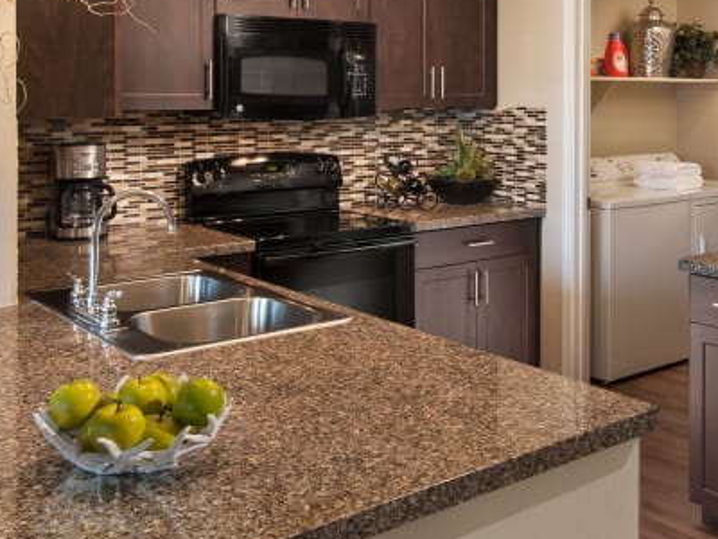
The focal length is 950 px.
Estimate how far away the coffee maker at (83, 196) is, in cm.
335.5
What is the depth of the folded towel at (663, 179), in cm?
510.7
